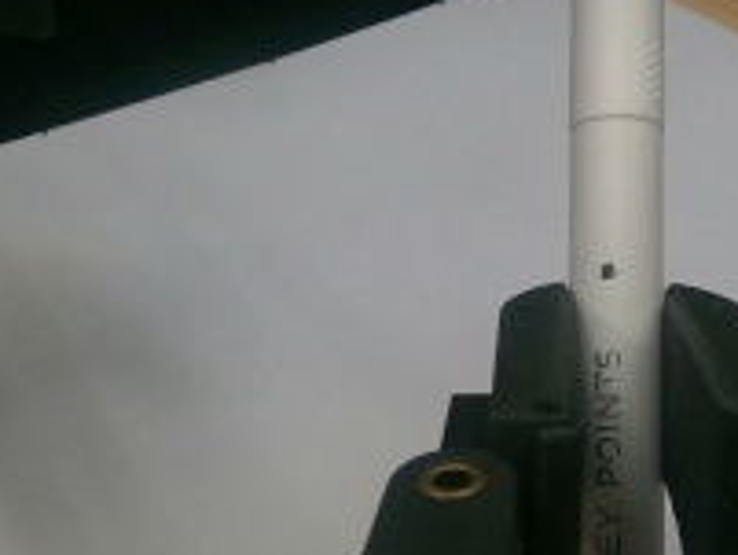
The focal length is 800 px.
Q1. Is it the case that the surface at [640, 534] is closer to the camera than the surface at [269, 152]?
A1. yes

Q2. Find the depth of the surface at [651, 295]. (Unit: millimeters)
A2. about 86 mm

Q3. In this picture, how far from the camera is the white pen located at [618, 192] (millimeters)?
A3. about 88 mm

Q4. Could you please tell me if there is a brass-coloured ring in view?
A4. Yes, there is.

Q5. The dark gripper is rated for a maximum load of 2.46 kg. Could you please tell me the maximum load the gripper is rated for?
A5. The gripper is rated for a maximum load of 2.46 kg.

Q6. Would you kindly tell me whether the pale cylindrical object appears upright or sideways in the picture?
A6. It appears upright in the picture.

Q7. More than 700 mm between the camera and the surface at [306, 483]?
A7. no

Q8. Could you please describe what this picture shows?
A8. A white, pen-like object with dark lettering sits between the dark jaws of a gripper, against a plain pale grey background.

